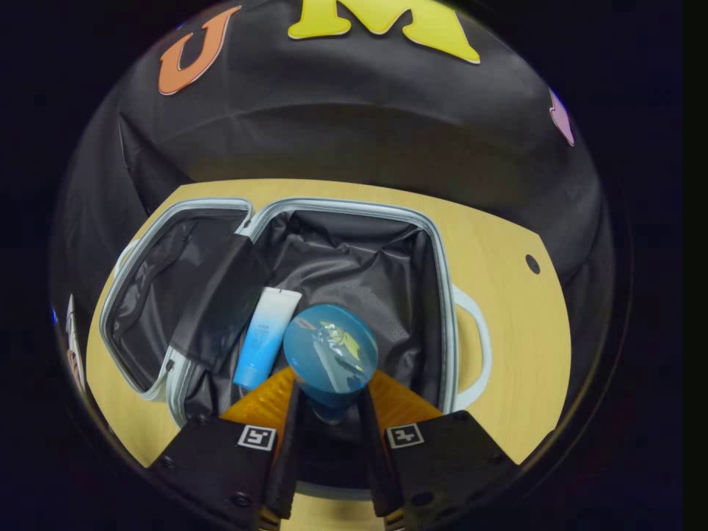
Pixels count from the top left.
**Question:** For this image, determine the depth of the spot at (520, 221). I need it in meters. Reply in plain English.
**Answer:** Seen from the camera, the spot at (520, 221) lies at a depth of 0.588 m.

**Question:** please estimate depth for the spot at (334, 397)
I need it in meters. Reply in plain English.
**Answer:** The depth of the spot at (334, 397) is 0.082 m.

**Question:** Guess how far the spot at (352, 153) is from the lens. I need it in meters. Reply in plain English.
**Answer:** Along the camera's viewing axis, the spot at (352, 153) is 0.516 m out.

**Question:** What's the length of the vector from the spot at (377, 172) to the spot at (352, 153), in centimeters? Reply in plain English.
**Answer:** Between the spot at (377, 172) and the spot at (352, 153), the distance is 8.4 cm.

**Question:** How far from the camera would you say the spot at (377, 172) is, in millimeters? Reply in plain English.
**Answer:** The spot at (377, 172) sits 561 mm from the camera.

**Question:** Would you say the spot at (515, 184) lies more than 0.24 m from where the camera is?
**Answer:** Yes

